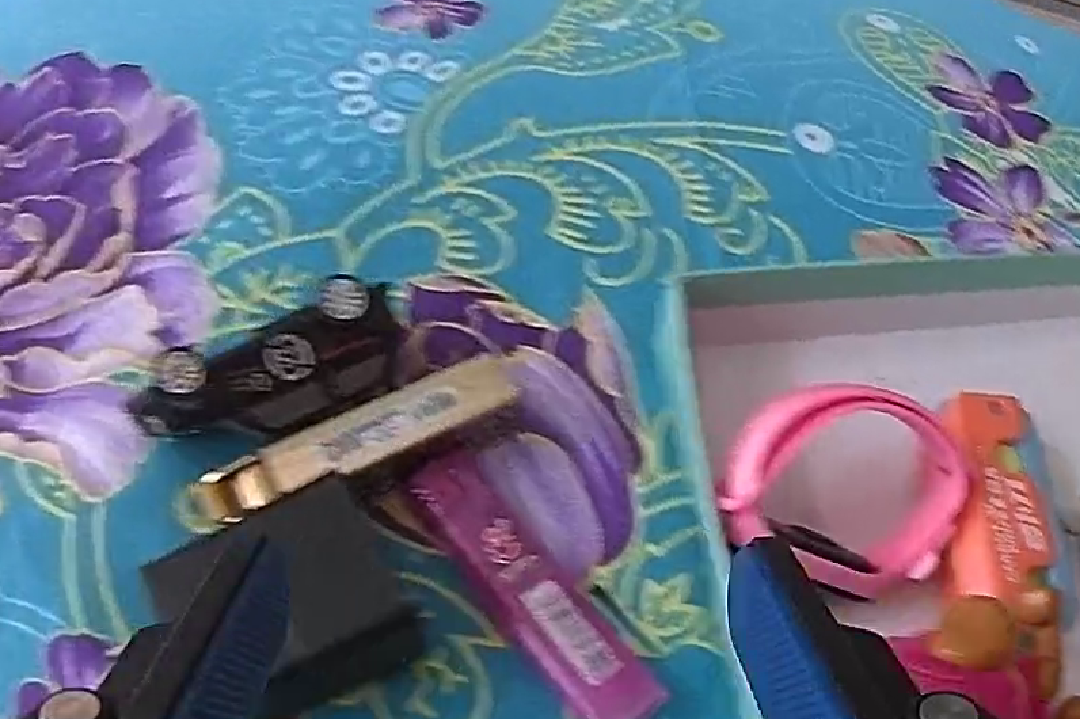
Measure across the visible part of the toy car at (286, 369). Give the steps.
Actual size ~ 6.7 cm
Edges: (151, 432), (396, 318)
Size in pixels = sqrt((396 - 151)**2 + (432 - 318)**2) = 270 px
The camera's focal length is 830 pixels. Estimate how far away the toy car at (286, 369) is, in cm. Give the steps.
Depth = focal length * actual size / size in pixels = 830 * 6.7 / 270 = 20.6 cm
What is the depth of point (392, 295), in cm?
23.9
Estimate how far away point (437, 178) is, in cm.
26.5
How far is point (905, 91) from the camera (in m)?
0.313
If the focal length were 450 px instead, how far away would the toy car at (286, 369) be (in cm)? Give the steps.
Depth = focal length * actual size / size in pixels = 450 * 6.7 / 270 = 11.2 cm
